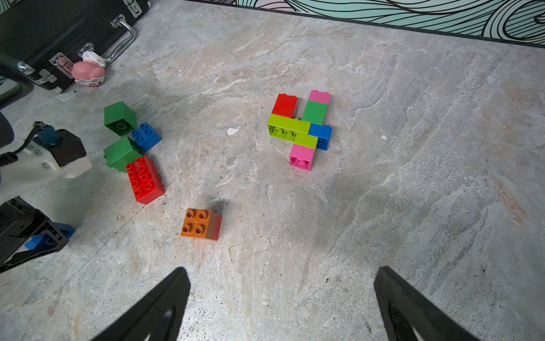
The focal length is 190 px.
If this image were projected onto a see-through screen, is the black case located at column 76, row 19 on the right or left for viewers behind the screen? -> Right
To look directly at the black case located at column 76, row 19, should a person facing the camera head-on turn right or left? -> Right
